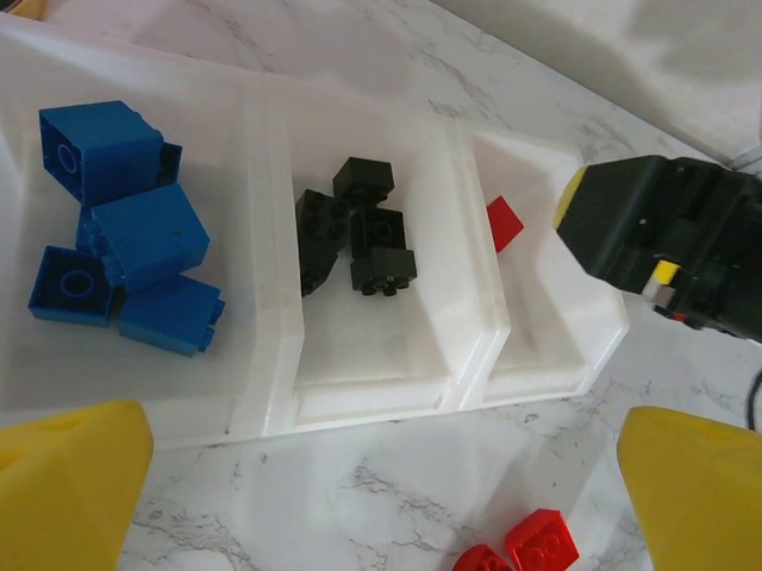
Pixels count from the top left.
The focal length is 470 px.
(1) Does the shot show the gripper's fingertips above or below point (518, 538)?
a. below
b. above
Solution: b. above
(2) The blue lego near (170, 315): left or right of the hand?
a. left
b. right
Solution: a. left
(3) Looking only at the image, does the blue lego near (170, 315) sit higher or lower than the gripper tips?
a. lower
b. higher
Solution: b. higher
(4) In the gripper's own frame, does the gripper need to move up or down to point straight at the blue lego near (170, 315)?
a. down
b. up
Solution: a. down
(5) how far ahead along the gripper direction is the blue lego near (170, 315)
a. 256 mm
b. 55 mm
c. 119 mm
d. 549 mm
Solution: c. 119 mm
